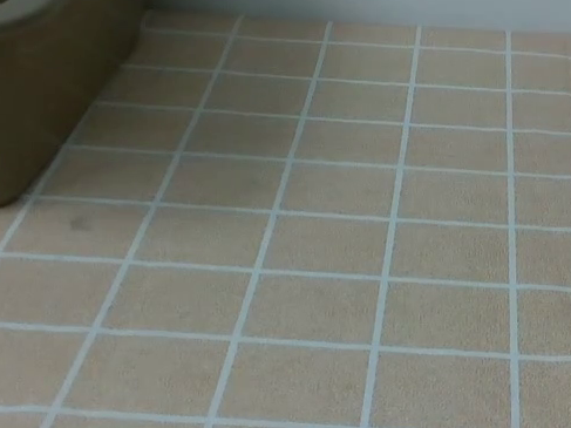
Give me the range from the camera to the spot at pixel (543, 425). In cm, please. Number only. 32.7
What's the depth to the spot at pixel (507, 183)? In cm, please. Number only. 44.5
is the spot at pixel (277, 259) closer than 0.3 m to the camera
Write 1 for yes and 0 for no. 0
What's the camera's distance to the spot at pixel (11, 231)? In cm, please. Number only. 42.7
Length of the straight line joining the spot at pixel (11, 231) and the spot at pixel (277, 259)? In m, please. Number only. 0.103
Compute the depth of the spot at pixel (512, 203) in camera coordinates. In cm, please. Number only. 43.3
